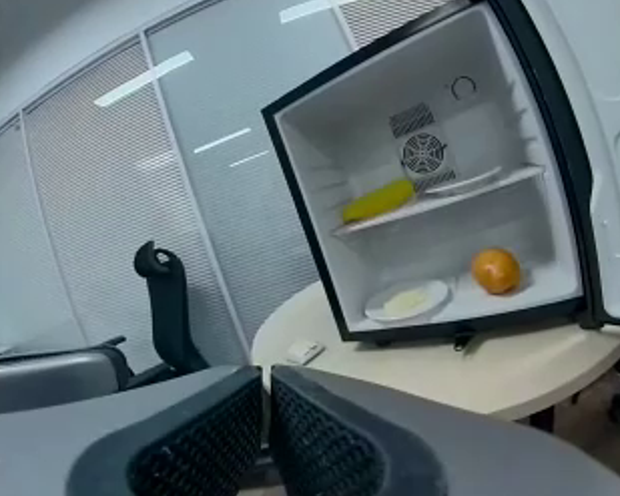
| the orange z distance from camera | 43 cm |
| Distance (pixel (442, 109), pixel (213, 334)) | 154 cm |
